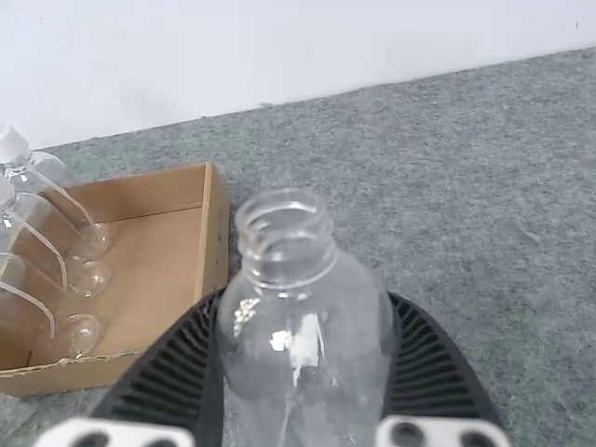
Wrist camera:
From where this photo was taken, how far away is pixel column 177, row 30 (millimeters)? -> The camera is 391 mm from pixel column 177, row 30.
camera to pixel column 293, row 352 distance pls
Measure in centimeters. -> Somewhere near 10.2 cm.
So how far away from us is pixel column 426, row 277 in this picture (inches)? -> Around 12.6 in.
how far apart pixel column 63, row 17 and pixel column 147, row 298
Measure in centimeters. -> About 26.1 cm, straight-line.
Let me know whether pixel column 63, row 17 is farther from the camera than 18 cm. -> yes
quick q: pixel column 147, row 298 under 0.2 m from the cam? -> no
